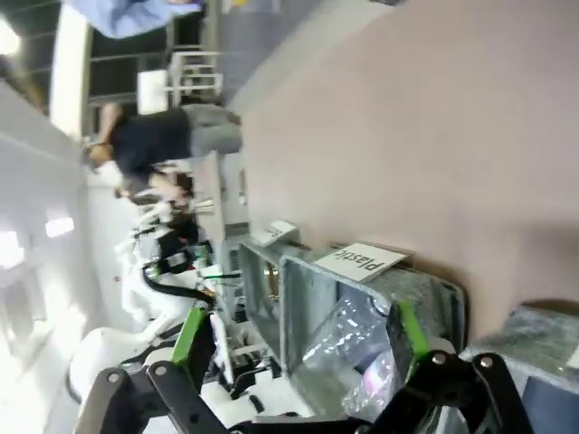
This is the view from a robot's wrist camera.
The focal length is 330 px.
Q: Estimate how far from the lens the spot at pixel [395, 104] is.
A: Around 35.2 centimetres.
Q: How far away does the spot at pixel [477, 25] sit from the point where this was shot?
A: About 22.5 centimetres.
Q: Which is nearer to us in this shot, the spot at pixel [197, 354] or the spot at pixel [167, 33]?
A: The spot at pixel [197, 354], it seems.
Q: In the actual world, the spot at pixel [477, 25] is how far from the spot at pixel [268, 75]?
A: Straight line: 290.7 centimetres.
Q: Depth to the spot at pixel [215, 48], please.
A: The depth is 442.4 centimetres.
